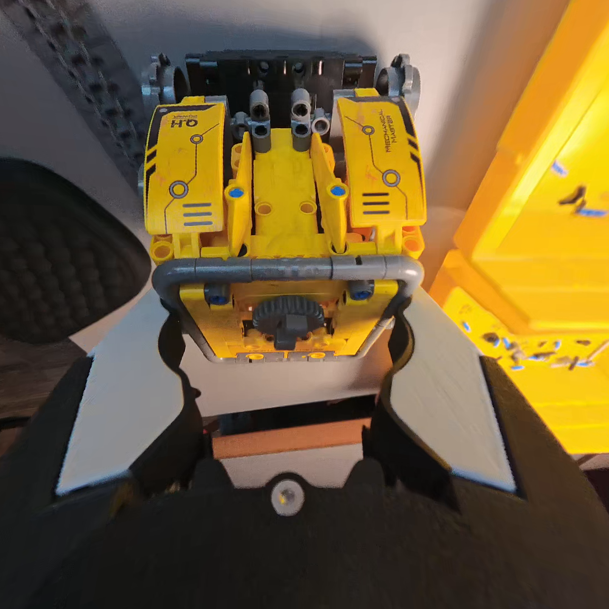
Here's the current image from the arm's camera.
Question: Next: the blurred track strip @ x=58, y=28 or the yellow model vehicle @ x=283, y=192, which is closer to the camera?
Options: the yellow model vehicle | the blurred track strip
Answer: the yellow model vehicle

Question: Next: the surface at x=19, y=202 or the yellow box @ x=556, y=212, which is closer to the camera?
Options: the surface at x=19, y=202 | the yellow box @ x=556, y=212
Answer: the surface at x=19, y=202

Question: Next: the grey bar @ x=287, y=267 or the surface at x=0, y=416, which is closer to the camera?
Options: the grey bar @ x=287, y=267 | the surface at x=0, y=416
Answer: the grey bar @ x=287, y=267

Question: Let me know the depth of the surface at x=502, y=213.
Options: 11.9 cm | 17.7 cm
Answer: 17.7 cm

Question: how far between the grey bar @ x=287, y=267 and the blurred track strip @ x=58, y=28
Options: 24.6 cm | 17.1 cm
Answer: 17.1 cm

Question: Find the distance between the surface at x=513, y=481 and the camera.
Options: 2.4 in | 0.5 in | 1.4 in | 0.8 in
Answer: 2.4 in

